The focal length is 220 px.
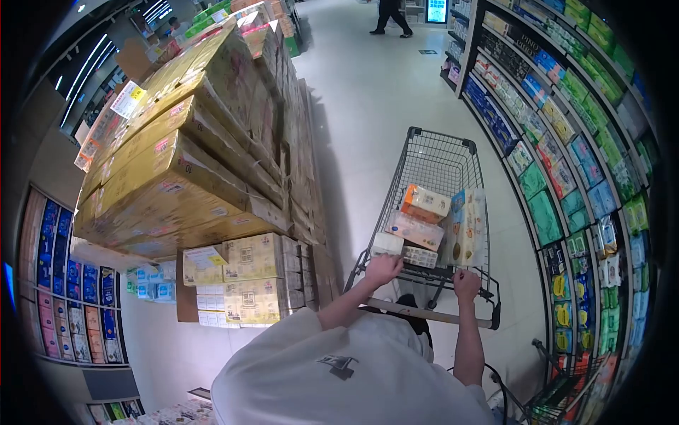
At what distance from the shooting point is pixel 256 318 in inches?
23.72

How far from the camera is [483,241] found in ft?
2.276

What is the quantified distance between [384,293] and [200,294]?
1141mm

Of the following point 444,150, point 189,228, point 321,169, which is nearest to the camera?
point 189,228

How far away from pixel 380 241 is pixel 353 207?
101.1cm

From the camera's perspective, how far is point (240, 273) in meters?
0.682

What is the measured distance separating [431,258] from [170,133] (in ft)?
2.975

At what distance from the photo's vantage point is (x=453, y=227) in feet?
2.692

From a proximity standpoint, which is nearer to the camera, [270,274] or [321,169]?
[270,274]

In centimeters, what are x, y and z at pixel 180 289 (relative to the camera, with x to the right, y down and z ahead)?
(-63.7, 30.9, 69.0)

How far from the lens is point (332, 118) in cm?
201.5

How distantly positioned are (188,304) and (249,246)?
0.408 meters

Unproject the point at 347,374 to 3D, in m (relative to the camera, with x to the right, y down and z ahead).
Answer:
(0.017, 0.218, 0.239)

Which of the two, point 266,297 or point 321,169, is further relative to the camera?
point 321,169

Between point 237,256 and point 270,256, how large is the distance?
0.418 feet

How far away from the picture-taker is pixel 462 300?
528mm

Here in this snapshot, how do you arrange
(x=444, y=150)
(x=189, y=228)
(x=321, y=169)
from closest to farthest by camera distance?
(x=189, y=228) < (x=444, y=150) < (x=321, y=169)

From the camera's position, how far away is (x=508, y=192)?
1.421 metres

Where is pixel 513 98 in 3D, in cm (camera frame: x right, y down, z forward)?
(151.6, -98.9, 116.5)

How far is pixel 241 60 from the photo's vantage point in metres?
0.575

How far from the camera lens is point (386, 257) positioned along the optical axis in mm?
634

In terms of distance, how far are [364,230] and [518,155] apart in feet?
5.004
